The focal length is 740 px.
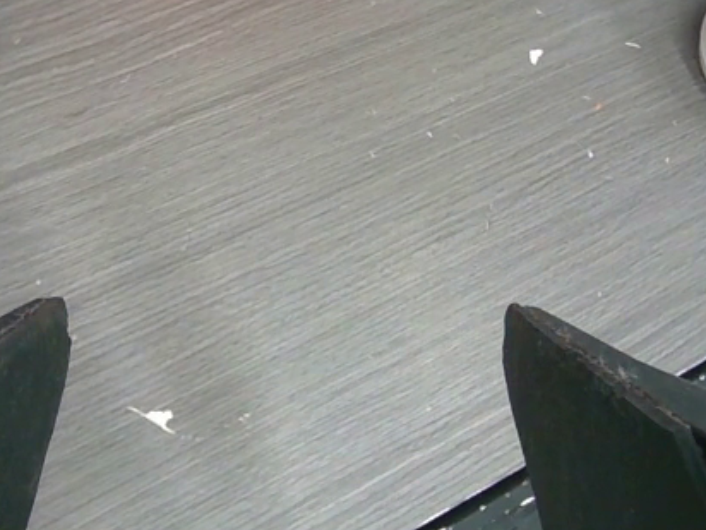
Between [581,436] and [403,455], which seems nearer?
[581,436]

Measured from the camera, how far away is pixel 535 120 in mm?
414

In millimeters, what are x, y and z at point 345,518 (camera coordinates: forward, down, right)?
(354, 118, -4)

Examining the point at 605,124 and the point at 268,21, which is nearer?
the point at 268,21

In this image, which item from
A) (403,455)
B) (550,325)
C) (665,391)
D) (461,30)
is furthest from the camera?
(461,30)

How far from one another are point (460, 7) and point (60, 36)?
21.4 cm

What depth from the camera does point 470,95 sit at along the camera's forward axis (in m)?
0.405

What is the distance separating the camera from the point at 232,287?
354 millimetres

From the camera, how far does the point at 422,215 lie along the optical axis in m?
0.387

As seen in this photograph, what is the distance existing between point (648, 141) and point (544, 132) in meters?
0.066

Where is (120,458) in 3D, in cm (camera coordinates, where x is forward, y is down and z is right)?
(32.9, 8.6, -10.4)

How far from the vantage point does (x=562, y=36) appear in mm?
427

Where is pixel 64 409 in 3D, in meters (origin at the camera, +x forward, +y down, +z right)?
(0.325, 0.064, -0.129)

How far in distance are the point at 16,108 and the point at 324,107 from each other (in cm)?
15.1

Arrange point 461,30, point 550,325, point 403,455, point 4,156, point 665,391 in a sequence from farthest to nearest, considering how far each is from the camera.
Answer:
point 461,30
point 403,455
point 4,156
point 550,325
point 665,391

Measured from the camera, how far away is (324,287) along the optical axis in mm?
367

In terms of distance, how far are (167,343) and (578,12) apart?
29.8cm

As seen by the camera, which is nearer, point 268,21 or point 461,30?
point 268,21

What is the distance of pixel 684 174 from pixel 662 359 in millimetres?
108

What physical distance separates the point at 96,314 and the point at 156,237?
4.5cm

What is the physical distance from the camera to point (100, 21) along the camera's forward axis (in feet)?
1.157

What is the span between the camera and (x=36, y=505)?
316mm

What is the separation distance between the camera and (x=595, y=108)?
0.426m
